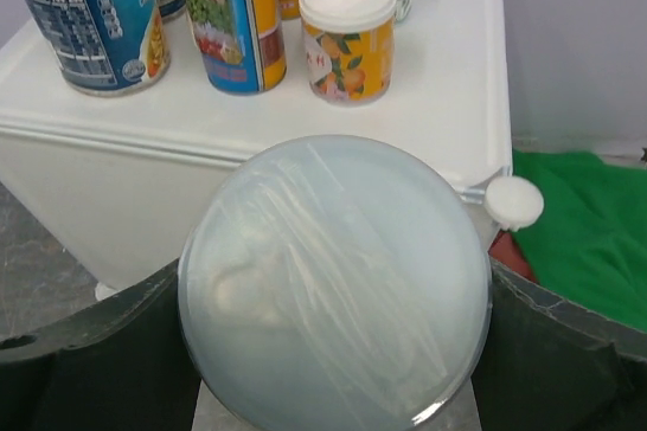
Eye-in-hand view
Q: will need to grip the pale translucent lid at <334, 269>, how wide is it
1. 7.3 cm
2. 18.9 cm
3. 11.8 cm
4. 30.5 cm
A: 1
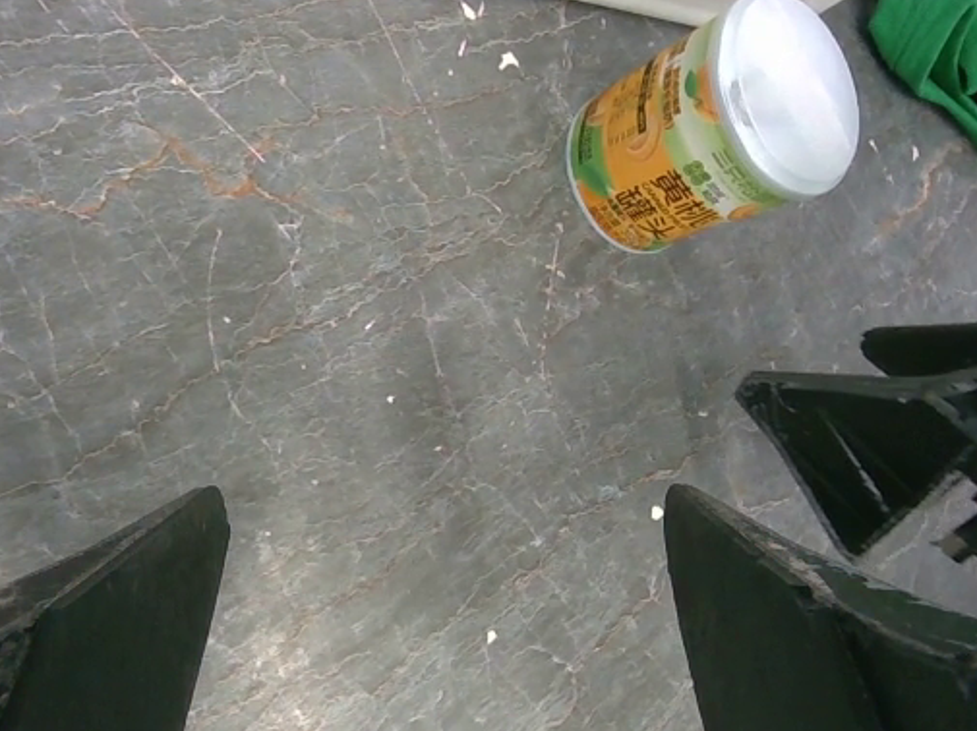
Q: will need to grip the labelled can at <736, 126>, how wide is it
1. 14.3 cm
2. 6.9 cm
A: 2
